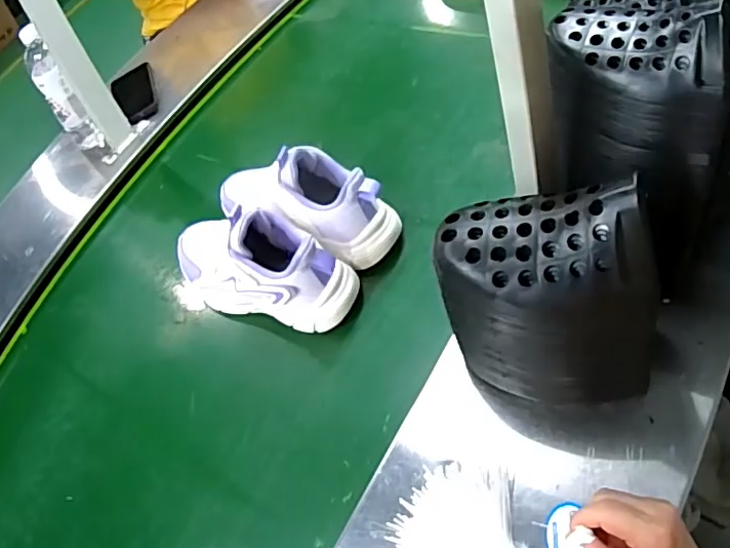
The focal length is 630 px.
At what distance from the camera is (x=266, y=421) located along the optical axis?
0.588 meters

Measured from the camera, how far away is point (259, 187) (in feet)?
2.192

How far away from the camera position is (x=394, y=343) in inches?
22.85

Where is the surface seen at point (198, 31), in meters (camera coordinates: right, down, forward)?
(-0.334, -0.461, 1.123)

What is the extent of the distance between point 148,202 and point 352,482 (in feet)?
1.684

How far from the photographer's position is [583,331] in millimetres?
411

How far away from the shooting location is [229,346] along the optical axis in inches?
25.64

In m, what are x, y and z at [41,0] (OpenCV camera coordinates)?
(-0.442, -0.354, 0.699)

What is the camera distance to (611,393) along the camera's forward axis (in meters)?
0.461

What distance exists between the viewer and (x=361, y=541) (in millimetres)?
465

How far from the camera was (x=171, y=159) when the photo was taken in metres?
0.874

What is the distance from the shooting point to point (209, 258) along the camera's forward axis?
65.3 cm

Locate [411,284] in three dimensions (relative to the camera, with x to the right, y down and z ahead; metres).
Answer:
(0.046, 0.011, 0.621)
